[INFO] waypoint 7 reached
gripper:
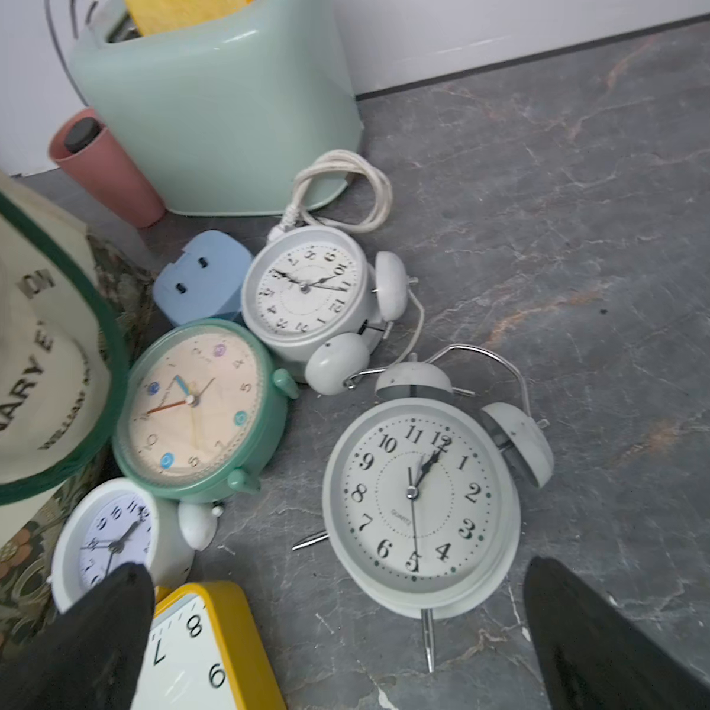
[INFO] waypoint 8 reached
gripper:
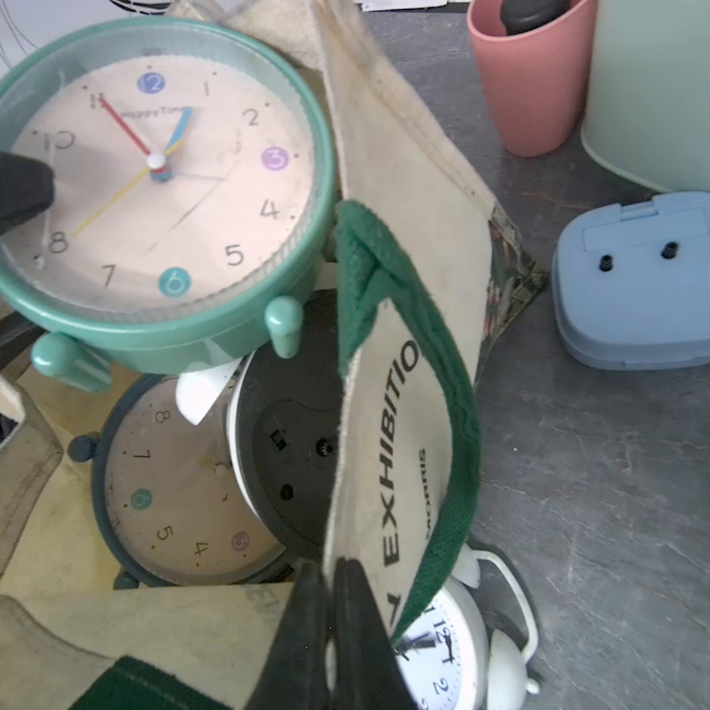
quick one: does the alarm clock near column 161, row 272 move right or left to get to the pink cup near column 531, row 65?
right

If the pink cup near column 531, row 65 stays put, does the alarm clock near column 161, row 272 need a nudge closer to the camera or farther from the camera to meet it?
farther

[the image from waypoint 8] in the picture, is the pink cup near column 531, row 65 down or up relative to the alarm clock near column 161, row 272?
up

